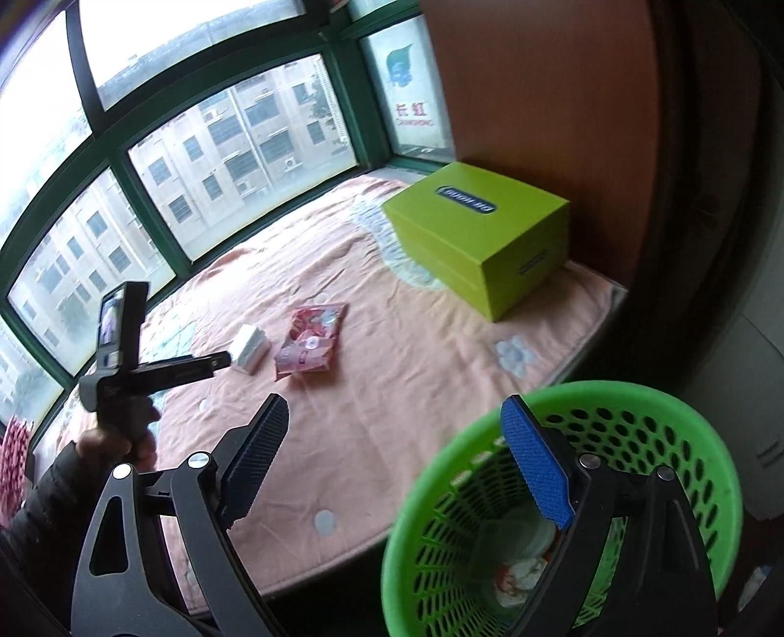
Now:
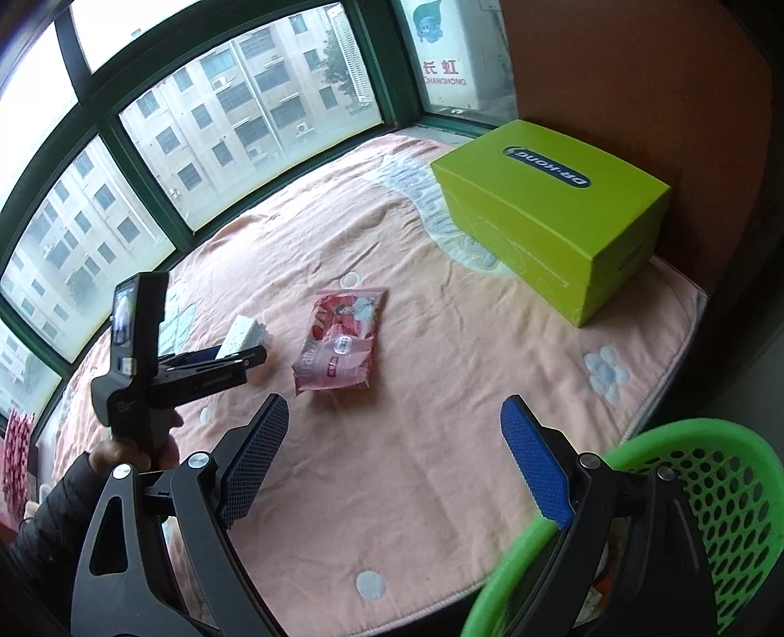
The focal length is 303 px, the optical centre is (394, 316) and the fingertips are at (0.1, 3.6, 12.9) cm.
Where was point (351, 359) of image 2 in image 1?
[316, 351]
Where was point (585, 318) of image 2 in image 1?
[498, 314]
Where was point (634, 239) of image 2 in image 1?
[531, 248]
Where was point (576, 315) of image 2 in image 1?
[488, 312]
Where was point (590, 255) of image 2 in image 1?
[480, 261]
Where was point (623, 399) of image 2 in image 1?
[529, 374]
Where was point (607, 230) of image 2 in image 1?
[498, 242]
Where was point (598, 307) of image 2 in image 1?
[510, 306]
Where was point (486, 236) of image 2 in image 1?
[424, 259]
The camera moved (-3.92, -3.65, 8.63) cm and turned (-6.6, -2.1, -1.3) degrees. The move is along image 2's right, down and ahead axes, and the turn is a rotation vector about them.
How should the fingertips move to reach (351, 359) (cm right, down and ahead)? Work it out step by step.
Same point in image 1: (316, 351)
Lens distortion: small
With the camera's turn undone = (316, 351) rotated by (6.6, 2.1, 1.3) degrees = (328, 314)
Disparity in y = 314 - 359 = -45 px
Pixels from centre = 314 - 316 = -2 px
Depth = (focal length * move down - pixels from centre * move ahead) / disparity = (303 * (-3.65) - (-2) * 8.63) / (-45) = (-1105.95 - (-17.26)) / (-45) = -1088.69 / (-45) = 24.2 cm
Right of the camera = (x - centre x) * depth / focal length = (351 - 394) * 24.2 / 303 = -3.4 cm
Down from the camera = (y - centre y) * depth / focal length = (359 - 316) * 24.2 / 303 = 3.4 cm
From the fingertips = (right, down, depth) - fingertips = (-3.4, 3.4, 24.2) - (0.1, 3.6, 12.9) = (-3.5, -0.2, 11.3) cm
Between the fingers? no
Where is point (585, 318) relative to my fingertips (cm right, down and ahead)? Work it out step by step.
Same point in image 1: (498, 314)
Lens distortion: too large to triangulate
Estimated depth: about 21.7 cm
Right of the camera: about 16.0 cm
Down from the camera: about 0.1 cm
From the fingertips = (right, down, depth) - fingertips = (16.0, 0.1, 21.7) - (0.1, 3.6, 12.9) = (15.9, -3.5, 8.8) cm
Between the fingers? no
